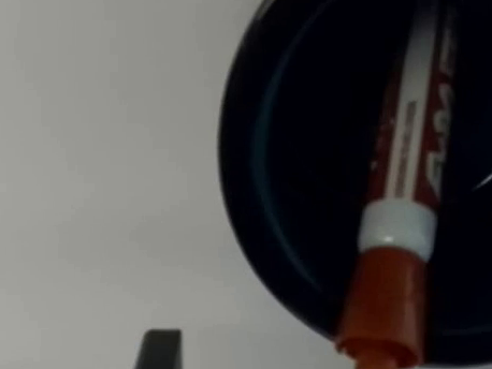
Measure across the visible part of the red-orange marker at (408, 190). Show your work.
Real size ≈ 1.7 cm
Endpoints: (368, 186), (442, 194)
Size in pixels = √((442 - 368)² + (194 - 186)²) = 74 px
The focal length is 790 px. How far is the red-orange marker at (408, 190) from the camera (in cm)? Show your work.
Distance = focal length · real size / size in pixels = 790 · 1.7 / 74 = 18.1 cm
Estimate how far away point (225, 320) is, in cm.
28.5
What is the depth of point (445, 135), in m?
0.188
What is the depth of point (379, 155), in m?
0.186
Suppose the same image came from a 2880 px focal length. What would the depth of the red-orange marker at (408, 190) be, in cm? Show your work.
Distance = focal length · real size / size in pixels = 2880 · 1.7 / 74 = 66.2 cm
